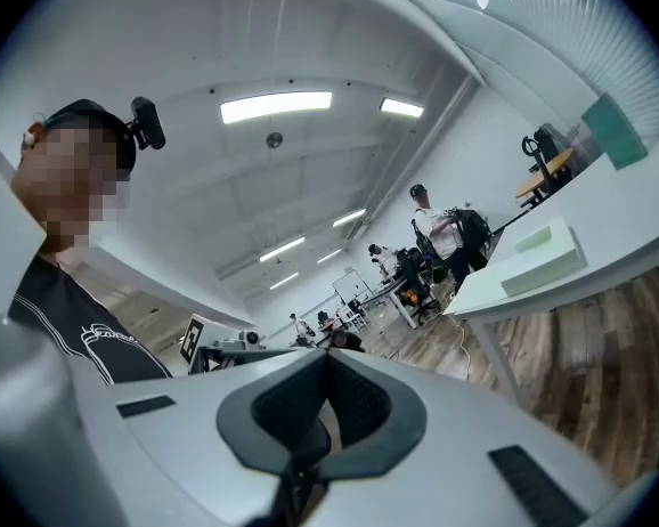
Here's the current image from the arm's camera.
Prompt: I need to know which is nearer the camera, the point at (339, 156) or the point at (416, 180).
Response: the point at (339, 156)

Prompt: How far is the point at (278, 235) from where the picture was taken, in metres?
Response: about 5.22 m

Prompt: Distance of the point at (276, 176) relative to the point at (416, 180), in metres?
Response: about 4.00 m

